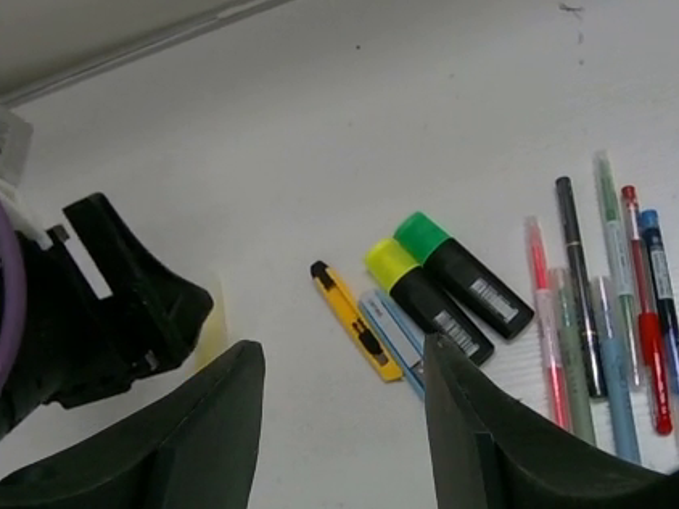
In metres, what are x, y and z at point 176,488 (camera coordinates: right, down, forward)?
(-0.022, 0.031, 0.084)

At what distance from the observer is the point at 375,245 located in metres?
0.427

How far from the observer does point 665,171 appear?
1.261 feet

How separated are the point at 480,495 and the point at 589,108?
395mm

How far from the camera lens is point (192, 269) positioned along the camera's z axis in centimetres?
49.5

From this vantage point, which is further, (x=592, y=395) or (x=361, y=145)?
(x=361, y=145)

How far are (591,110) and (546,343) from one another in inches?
6.61

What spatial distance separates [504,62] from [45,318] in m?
0.353

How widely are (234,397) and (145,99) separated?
0.545m

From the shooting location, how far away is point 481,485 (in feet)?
0.261

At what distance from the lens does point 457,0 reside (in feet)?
1.675

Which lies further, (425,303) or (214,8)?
(214,8)

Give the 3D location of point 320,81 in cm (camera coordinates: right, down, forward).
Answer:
(-1.5, -14.3, 53.0)

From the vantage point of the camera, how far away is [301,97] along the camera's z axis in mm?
530

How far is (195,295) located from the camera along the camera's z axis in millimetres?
398

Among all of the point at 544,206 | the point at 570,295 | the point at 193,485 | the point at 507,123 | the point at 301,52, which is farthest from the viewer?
the point at 301,52

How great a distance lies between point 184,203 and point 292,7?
210 mm

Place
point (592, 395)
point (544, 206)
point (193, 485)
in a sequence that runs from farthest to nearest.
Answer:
point (544, 206) > point (592, 395) > point (193, 485)

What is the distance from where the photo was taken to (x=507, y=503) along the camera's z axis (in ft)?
0.219

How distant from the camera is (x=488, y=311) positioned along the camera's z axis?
0.378 metres

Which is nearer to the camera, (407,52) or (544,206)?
(544,206)

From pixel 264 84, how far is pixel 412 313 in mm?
265

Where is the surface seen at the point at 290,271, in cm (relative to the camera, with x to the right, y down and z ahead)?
(-3.5, 1.2, 45.9)
